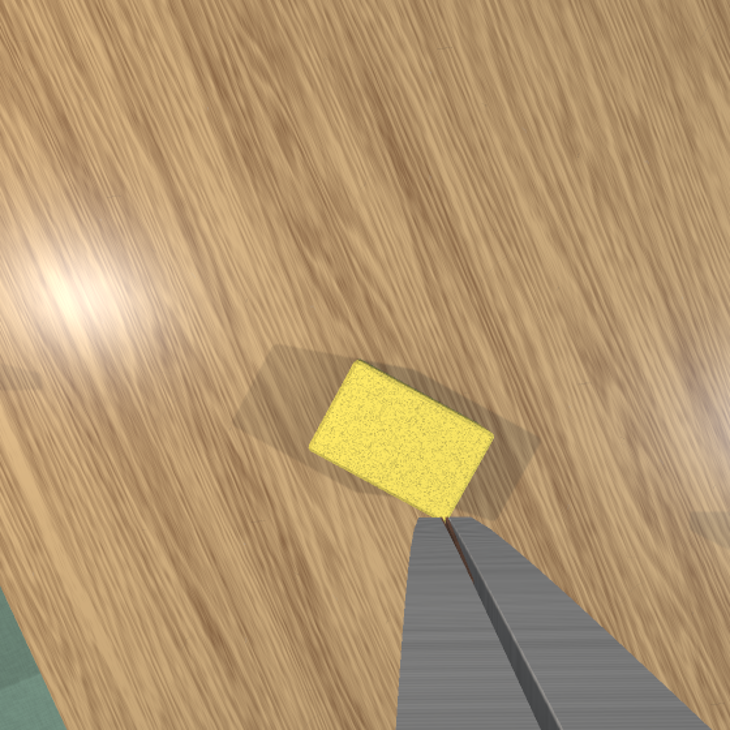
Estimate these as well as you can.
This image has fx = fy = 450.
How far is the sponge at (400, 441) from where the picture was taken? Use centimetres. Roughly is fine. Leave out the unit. 26
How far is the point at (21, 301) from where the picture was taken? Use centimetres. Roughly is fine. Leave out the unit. 29
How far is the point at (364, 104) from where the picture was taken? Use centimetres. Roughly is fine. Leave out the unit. 29
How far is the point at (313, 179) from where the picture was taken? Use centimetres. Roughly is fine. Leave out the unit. 29
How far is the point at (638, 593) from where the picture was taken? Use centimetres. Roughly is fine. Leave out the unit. 29
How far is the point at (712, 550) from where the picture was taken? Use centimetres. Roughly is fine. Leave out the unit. 29
